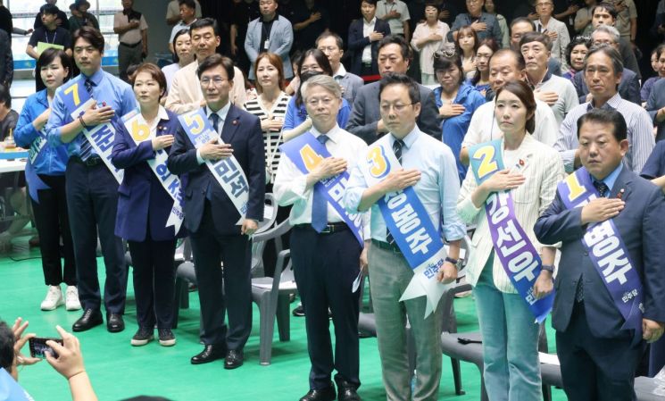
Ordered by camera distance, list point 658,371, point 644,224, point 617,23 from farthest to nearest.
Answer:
point 617,23 → point 658,371 → point 644,224

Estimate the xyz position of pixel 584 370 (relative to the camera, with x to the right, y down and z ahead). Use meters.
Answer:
(0.89, 0.60, 3.83)

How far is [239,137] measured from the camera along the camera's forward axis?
18.3 ft

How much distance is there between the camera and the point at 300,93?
242 inches

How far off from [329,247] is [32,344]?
2.04 meters

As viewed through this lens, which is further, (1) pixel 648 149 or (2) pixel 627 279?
(1) pixel 648 149

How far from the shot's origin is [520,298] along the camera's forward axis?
4.13m

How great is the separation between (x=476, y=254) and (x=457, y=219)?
0.22 m

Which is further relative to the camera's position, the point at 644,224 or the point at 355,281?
the point at 355,281

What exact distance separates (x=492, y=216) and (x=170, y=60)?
400 inches

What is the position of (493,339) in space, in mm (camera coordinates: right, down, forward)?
(630, 546, 4227)

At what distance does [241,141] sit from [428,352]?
1.68m

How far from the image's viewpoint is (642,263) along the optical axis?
12.2ft

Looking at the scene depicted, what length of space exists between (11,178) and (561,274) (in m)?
6.17

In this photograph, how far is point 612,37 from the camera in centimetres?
634

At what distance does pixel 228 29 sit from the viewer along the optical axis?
1421 centimetres

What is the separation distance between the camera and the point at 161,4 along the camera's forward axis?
16016 millimetres

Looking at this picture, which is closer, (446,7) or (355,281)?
(355,281)

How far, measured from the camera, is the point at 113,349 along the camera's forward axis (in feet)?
20.0

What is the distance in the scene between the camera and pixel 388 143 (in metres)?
4.54

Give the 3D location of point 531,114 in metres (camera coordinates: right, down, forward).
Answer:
(0.79, -0.34, 4.26)

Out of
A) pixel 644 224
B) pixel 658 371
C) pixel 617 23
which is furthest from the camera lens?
pixel 617 23

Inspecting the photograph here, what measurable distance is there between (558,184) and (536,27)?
6.48 meters
